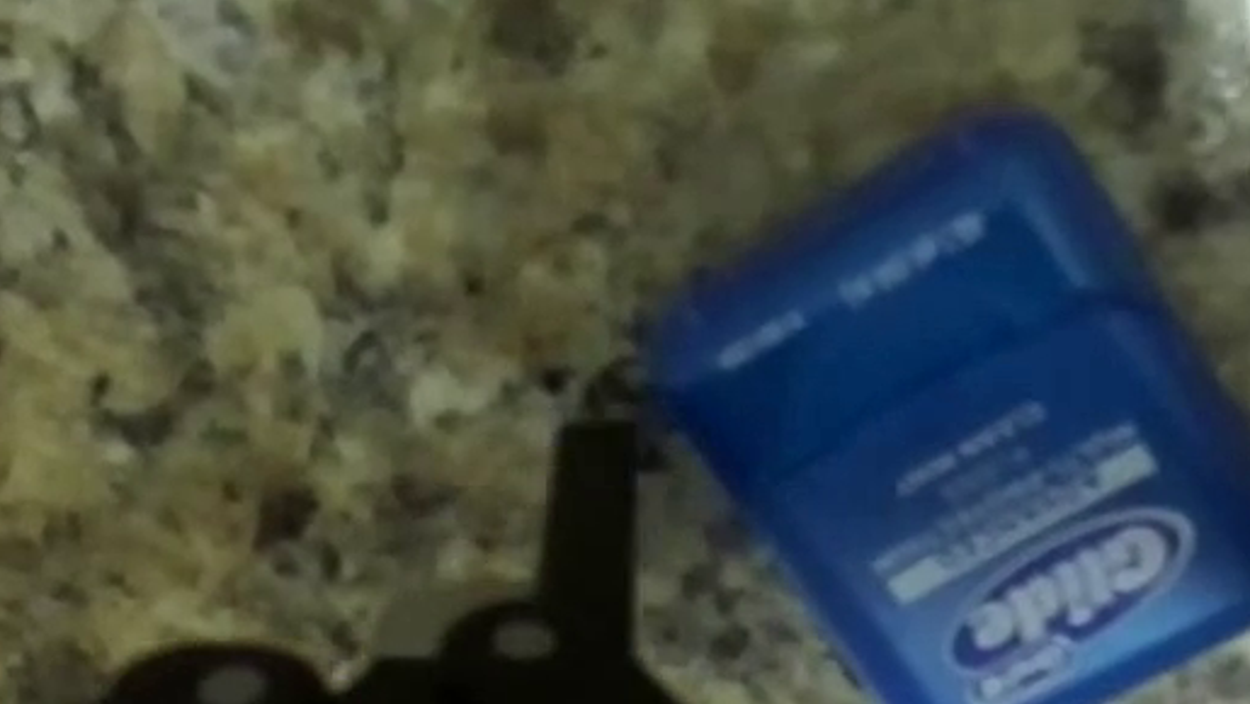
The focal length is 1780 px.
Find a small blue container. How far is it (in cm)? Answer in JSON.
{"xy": [933, 379], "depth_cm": 14.4}
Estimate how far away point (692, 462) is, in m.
0.167
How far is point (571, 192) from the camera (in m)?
0.159
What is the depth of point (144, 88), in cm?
16.0
